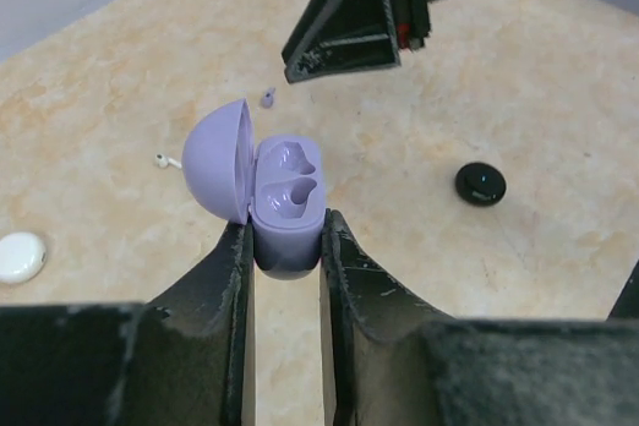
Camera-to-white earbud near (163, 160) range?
50.2 cm or so.
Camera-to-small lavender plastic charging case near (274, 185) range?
13.5 cm or so.
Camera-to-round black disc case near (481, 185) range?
46.7 cm or so.
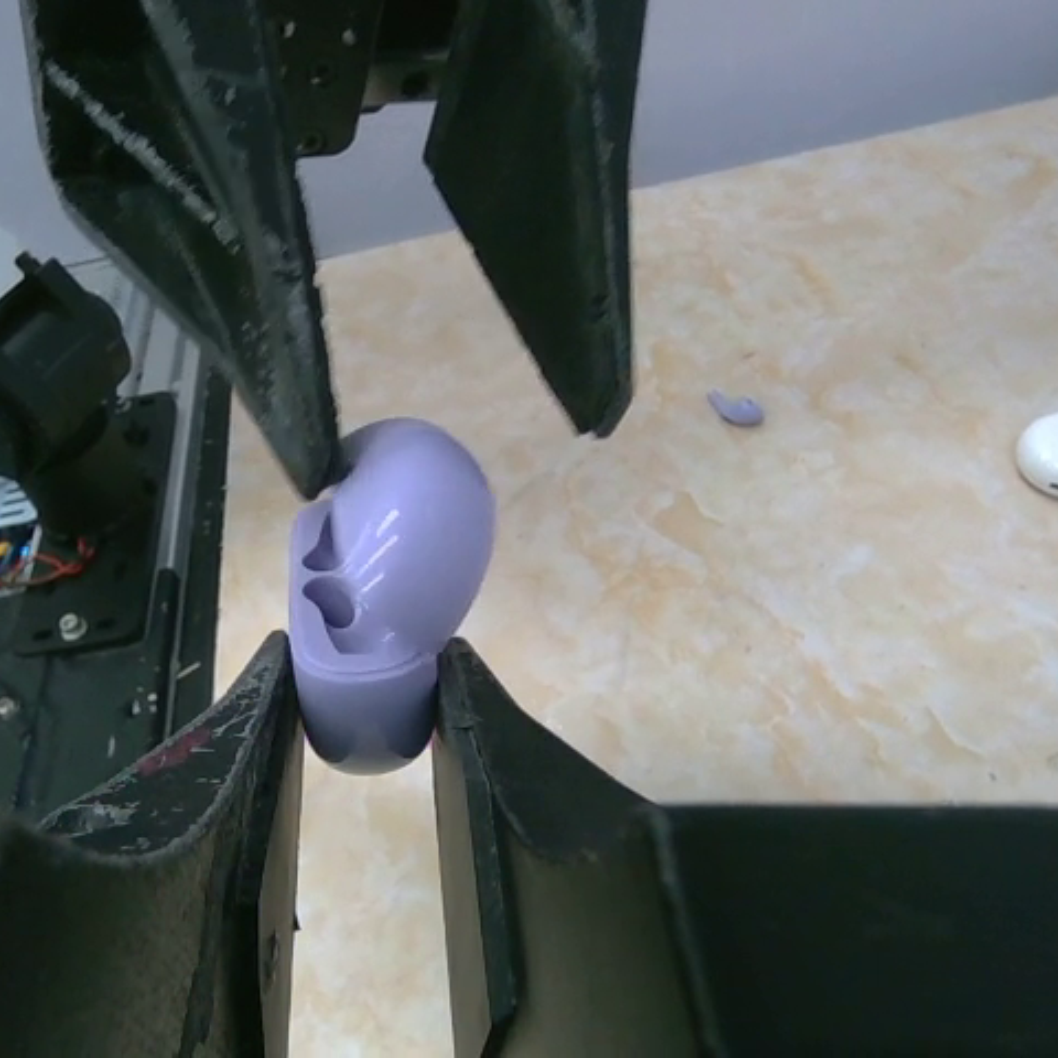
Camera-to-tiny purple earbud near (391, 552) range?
11.9 cm or so.
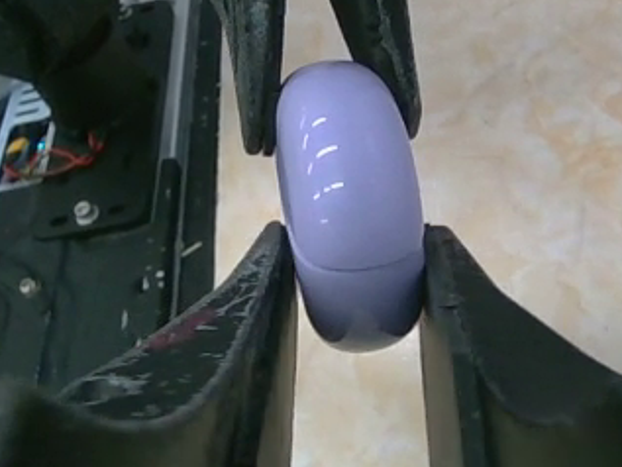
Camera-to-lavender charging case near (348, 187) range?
11.5 cm or so.
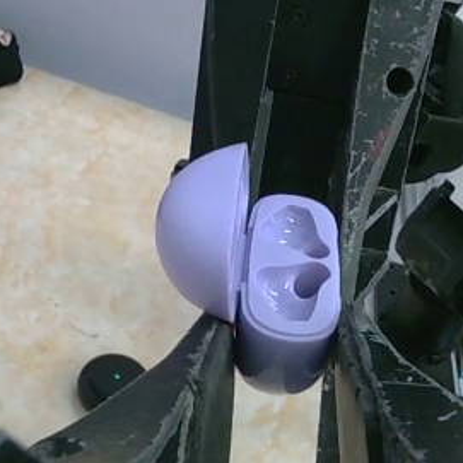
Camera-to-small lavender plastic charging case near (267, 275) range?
14.1 cm or so.
